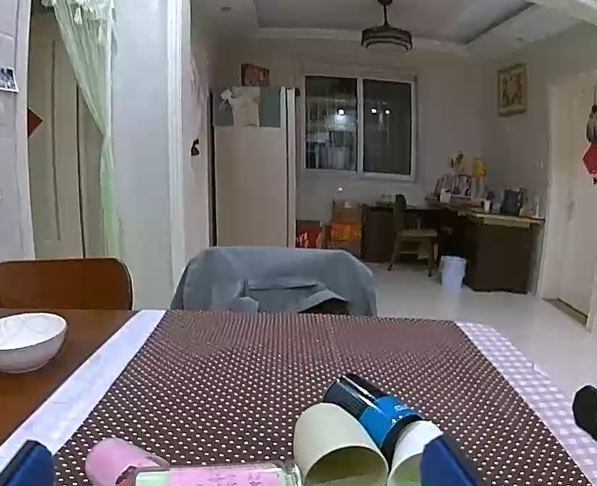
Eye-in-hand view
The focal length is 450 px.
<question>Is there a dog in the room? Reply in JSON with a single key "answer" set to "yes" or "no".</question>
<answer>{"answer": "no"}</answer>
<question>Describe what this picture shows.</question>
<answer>A table with a dotted brown cloth holds a bowl and several items lying on their sides, with a room containing a desk, a window and a tall pale cabinet or fridge behind it.</answer>
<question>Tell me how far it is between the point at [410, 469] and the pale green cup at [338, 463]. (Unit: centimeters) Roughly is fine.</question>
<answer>A straight line from the point at [410, 469] to the pale green cup at [338, 463] would be 7 centimetres long.</answer>
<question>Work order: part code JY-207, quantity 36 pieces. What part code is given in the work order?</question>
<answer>The part code is JY-207.</answer>
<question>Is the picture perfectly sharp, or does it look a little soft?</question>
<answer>The picture looks a little soft, with fine details slightly blurred.</answer>
